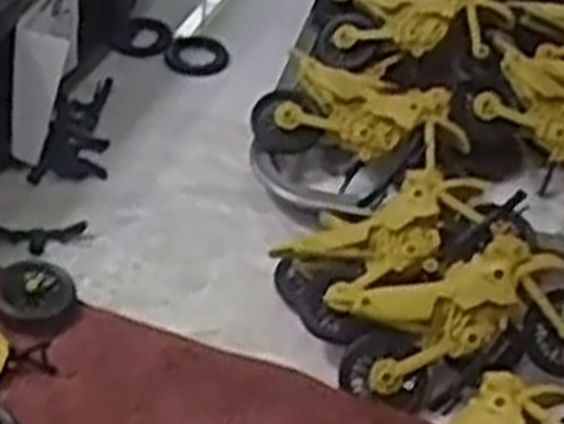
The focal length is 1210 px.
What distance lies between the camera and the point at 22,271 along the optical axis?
0.577m

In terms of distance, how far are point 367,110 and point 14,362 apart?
0.768 feet

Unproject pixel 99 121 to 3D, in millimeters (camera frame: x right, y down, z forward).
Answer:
(-105, -52, 690)

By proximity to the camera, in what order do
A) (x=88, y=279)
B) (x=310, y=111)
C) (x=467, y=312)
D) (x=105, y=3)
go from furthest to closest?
(x=105, y=3) → (x=310, y=111) → (x=88, y=279) → (x=467, y=312)

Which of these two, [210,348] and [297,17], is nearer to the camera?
[210,348]

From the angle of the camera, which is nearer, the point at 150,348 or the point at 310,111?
the point at 150,348

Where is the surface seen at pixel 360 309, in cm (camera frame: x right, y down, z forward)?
(3.4, 4.2, 52.9)

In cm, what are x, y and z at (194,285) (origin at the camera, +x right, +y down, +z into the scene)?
(-4.3, 3.6, 59.2)

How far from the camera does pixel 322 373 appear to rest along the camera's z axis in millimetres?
542

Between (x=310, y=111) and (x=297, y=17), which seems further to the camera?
(x=297, y=17)

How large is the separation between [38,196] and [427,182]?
208 mm

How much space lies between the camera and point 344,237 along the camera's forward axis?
1.850ft

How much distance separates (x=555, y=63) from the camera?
682mm

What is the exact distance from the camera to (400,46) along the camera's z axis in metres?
0.706

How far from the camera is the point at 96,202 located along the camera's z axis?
2.077 ft

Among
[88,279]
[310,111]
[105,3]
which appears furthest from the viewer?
[105,3]

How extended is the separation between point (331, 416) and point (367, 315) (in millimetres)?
47

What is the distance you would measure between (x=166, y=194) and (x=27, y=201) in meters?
0.073

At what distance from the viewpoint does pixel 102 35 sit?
74.1 cm

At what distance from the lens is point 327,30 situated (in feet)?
2.386

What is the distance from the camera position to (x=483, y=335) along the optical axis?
1.733 ft

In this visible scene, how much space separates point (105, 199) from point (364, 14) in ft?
0.657

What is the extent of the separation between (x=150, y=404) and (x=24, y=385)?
0.182 ft
